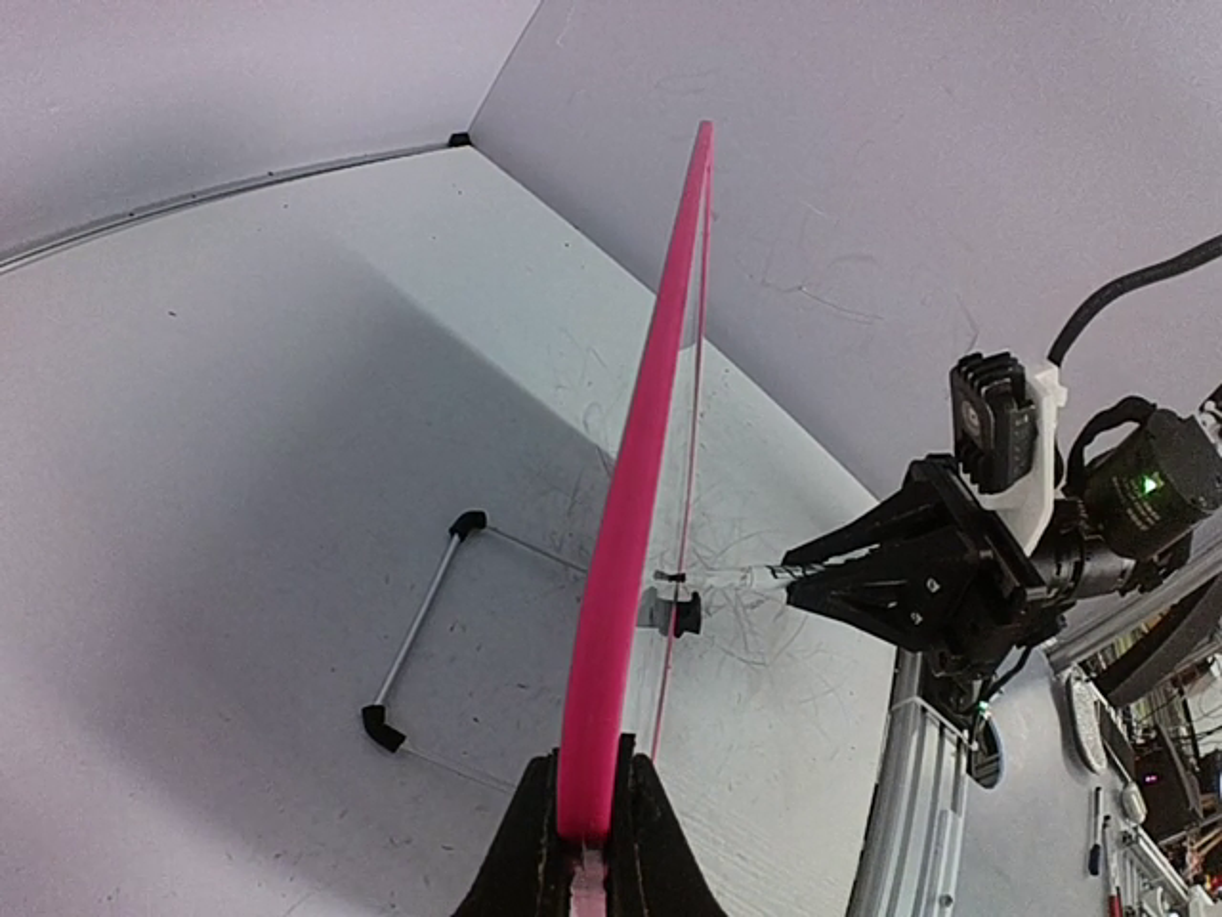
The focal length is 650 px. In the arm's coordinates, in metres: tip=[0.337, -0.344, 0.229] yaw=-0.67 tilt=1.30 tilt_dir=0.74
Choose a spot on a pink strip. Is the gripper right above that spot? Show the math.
Pink strip: at (617, 568)
Going straight down, the gripper lands at: (341, 885)
Gap right in the picture ≈ -0.019 m, after correcting for the viewing angle (in raw pixels, the point is right of the landing spot)
Gap up in the picture ≈ 0.010 m
Picture right, in the arm's axes = (cos(yaw), sin(yaw)) = (cos(-0.67), sin(-0.67)) = (0.784, -0.621)
Picture up, in the arm's axes = (-sin(yaw), cos(yaw)) = (0.621, 0.784)
Move = gap right × picture right + gap up × picture up = -0.019 × (0.784, -0.621) + 0.010 × (0.621, 0.784) = (-0.009, 0.020) m
Target = tip + move = (0.337, -0.344) + (-0.009, 0.020) = (0.328, -0.324) m
Distance to move = √((-0.009)² + 0.020²) = 0.022 m
Lined up (within 0.02 m)? 0.022 ≥ 0.02, so no
